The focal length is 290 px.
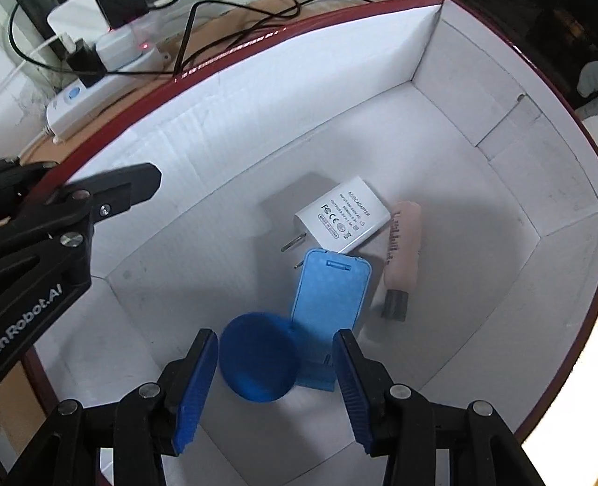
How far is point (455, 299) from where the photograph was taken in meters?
0.172

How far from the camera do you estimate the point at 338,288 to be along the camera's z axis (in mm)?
146

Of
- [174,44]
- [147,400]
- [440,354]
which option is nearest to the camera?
[147,400]

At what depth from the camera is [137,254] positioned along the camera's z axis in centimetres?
16.7

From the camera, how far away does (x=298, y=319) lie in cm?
14.8

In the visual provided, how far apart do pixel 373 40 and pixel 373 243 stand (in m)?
0.127

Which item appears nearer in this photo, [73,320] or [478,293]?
[73,320]

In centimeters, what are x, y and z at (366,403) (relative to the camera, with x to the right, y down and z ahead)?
(2.0, 4.4, 7.0)

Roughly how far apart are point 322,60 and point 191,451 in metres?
0.219

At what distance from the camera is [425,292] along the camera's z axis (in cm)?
17.2

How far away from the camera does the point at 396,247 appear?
16.0 cm

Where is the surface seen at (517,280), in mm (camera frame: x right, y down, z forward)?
(169, 25, 174)

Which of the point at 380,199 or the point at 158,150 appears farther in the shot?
the point at 380,199

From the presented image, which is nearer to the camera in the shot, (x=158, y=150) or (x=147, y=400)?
(x=147, y=400)

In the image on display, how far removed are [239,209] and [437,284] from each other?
13.7 cm

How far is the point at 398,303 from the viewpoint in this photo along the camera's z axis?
154mm

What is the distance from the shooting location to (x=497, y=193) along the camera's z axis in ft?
0.638

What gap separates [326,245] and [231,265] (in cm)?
5.9

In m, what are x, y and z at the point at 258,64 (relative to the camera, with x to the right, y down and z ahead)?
(-0.016, -0.078, 0.108)

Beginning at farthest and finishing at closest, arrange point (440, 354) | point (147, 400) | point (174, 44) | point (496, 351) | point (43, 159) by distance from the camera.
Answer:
point (174, 44) → point (43, 159) → point (440, 354) → point (496, 351) → point (147, 400)

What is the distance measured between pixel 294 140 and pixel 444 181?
0.374ft

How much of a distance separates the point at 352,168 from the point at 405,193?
0.040 meters

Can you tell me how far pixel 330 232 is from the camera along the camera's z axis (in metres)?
0.153
